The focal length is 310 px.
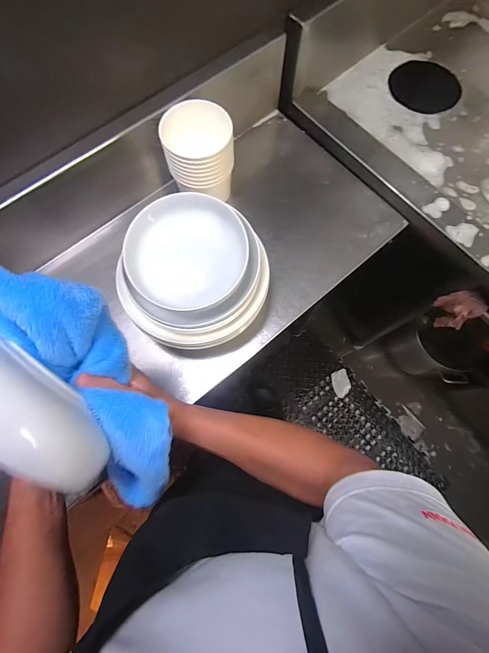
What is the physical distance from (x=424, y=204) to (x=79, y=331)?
0.699 m

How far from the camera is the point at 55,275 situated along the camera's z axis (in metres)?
0.585

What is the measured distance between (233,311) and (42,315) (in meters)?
0.302

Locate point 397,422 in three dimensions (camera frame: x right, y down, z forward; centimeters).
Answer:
(65.6, 41.3, 133.4)

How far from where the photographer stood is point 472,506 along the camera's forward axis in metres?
1.235

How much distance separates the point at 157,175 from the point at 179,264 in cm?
26.0

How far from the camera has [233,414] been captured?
0.376 metres

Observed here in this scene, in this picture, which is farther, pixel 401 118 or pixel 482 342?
pixel 482 342

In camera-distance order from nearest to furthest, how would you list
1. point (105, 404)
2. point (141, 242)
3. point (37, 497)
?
point (105, 404) → point (37, 497) → point (141, 242)

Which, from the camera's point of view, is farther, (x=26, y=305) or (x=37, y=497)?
(x=37, y=497)

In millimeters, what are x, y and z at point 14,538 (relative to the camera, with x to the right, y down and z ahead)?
(-243, 223, 328)

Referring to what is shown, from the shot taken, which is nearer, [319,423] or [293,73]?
[293,73]

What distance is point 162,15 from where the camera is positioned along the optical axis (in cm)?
52.5

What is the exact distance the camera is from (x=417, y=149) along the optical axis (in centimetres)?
72.3

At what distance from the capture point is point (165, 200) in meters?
0.488

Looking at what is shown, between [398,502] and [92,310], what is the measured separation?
1.043 ft

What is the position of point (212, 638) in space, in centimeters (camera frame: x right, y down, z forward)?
(-2.2, 21.7, 21.6)

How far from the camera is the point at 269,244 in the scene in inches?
24.34

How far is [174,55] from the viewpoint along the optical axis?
567 mm

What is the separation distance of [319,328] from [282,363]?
257 millimetres

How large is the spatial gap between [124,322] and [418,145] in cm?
76.7

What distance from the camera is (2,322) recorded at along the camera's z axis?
10.15 inches

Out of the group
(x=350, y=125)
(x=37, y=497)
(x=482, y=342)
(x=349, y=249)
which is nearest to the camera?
(x=37, y=497)
